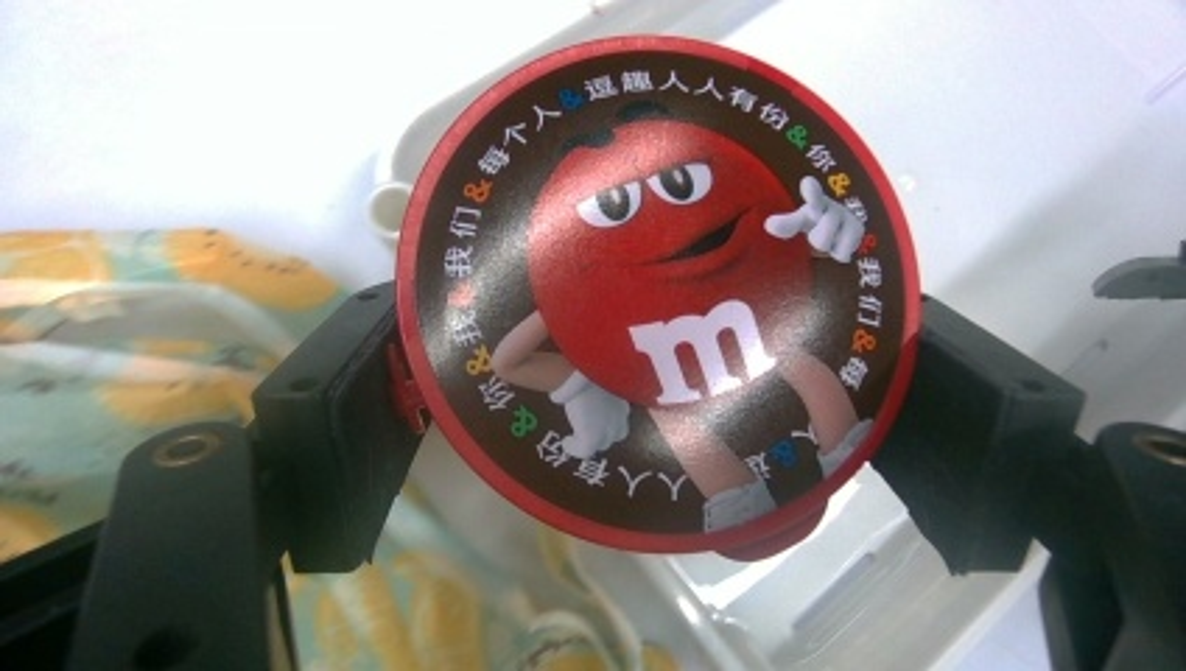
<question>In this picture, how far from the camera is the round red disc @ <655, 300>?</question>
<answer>Somewhere near 0.068 m.</answer>
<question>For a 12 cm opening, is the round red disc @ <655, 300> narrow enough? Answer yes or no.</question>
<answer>yes</answer>
